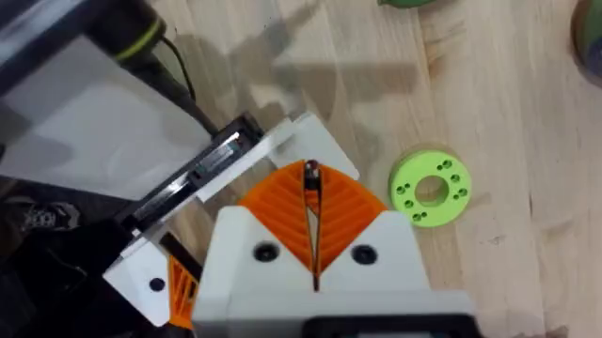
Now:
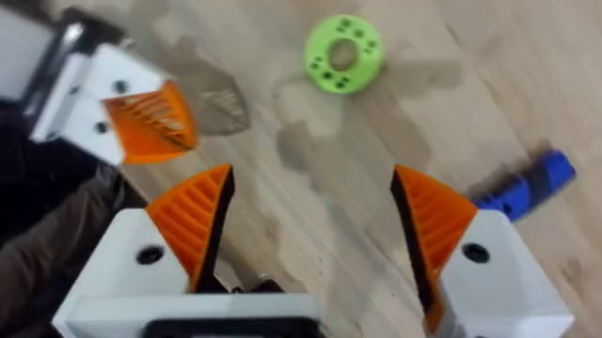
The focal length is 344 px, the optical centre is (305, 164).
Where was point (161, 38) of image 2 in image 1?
[259, 92]
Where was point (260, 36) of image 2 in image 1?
[361, 136]
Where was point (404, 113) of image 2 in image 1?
[458, 261]
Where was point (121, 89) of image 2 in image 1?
hidden
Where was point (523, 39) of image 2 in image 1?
[586, 242]
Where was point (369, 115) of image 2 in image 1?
[426, 250]
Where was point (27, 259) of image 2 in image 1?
out of view
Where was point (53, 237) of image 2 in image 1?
out of view
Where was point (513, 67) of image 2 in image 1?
[567, 261]
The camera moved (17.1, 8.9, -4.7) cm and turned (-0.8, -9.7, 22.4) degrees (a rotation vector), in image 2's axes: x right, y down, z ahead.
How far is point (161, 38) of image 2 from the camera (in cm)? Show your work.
Match in image 1: (259, 92)
Lens distortion: small
With the camera's turn undone = (259, 92) rotated by (0.8, 9.7, -22.4) degrees = (291, 100)
Disparity in x = 291 − 161 = 130 px
Pixels from centre = 291 − 305 = -14 px
Depth = (focal length × move right − pixels from centre × move ahead) ÷ disparity = (344 × 17.1 − (-14) × (-4.7)) ÷ 130 = (5882.4 − 65.8) ÷ 130 = 5816.6 ÷ 130 = 44.7 cm
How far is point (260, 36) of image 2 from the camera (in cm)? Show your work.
Match in image 1: (361, 136)
Lens distortion: small
With the camera's turn undone = (361, 136) rotated by (0.8, 9.7, -22.4) degrees = (405, 98)
Disparity in x = 405 − 260 = 145 px
Pixels from centre = 405 − 305 = 100 px
Depth = (focal length × move right − pixels from centre × move ahead) ÷ disparity = (344 × 17.1 − 100 × (-4.7)) ÷ 145 = (5882.4 − (-470)) ÷ 145 = 6352.4 ÷ 145 = 43.8 cm
